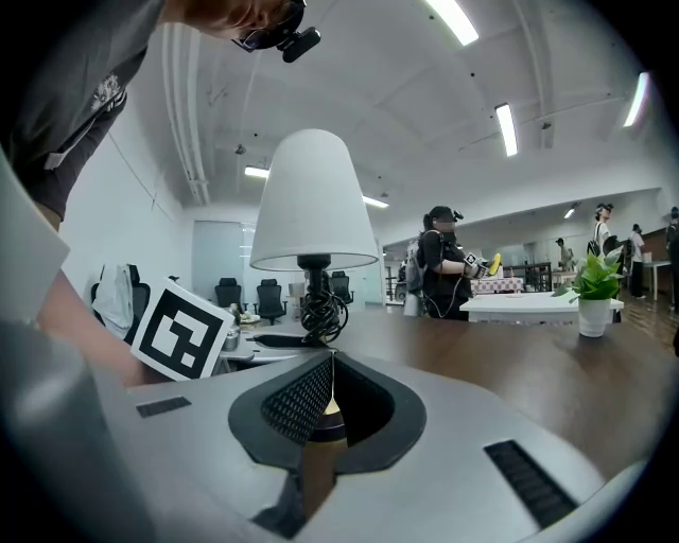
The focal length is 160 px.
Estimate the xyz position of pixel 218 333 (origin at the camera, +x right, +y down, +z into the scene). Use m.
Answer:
(-0.087, 0.046, 0.097)

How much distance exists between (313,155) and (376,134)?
3.502 m

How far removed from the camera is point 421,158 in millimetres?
3011

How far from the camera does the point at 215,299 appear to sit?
9.143 feet

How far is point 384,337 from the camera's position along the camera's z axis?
0.521 meters

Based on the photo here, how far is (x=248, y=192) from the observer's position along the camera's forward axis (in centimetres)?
317.9

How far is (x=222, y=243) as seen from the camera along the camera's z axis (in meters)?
2.922

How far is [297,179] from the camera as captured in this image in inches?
5.59

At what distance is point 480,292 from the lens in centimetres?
232.5

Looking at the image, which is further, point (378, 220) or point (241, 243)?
point (378, 220)

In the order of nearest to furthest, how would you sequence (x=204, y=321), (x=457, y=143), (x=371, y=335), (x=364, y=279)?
(x=204, y=321) < (x=371, y=335) < (x=457, y=143) < (x=364, y=279)

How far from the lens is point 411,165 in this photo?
3.328 m

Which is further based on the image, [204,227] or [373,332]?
[204,227]

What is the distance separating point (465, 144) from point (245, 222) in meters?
5.028

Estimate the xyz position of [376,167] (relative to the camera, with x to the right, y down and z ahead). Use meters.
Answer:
(0.945, -2.556, 3.481)

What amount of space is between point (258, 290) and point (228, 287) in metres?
0.605

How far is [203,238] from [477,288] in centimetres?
545.6
